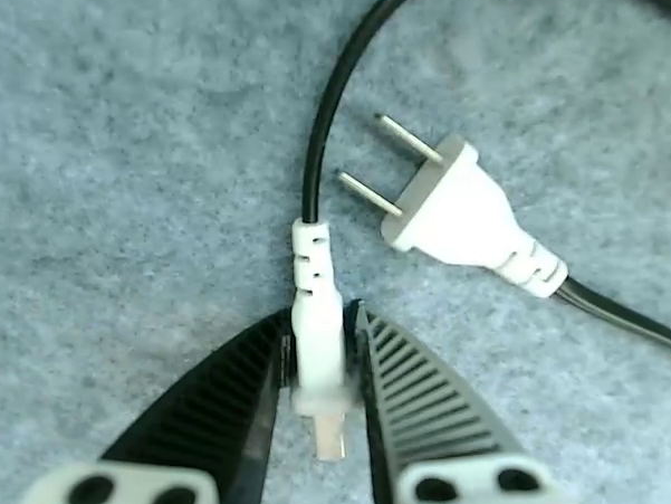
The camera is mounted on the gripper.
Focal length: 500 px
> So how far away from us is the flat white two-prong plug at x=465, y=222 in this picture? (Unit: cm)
The flat white two-prong plug at x=465, y=222 sits 10.8 cm from the camera.
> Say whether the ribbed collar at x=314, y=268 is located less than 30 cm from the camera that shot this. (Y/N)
Y
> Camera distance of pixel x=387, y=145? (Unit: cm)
From where the picture was taken, pixel x=387, y=145 is about 11.2 cm away.
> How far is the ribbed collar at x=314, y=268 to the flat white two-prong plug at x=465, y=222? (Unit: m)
Measured point to point, the ribbed collar at x=314, y=268 and the flat white two-prong plug at x=465, y=222 are 0.035 m apart.
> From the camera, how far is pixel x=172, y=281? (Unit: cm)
Pixel x=172, y=281 appears at a camera distance of 12.4 cm.
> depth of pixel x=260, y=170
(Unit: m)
The z-distance from the camera to pixel x=260, y=170 is 0.113 m.
